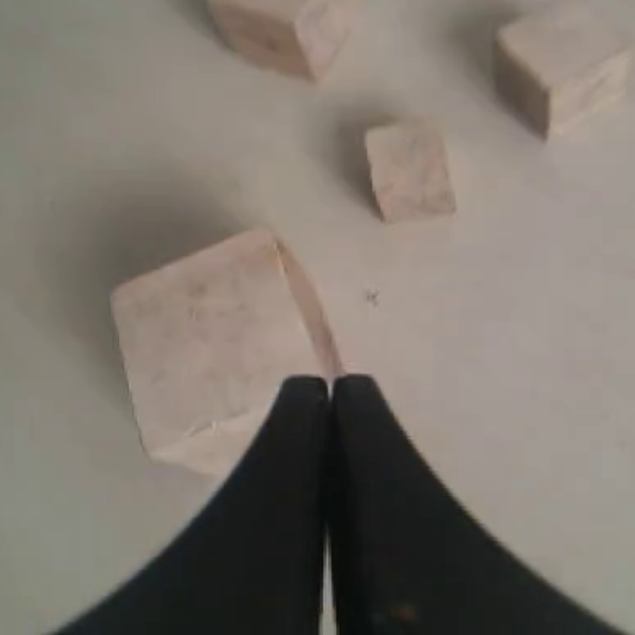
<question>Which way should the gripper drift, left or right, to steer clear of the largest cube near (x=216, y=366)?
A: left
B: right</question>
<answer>B</answer>
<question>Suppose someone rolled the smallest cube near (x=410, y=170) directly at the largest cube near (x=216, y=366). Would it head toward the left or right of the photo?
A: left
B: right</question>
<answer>A</answer>
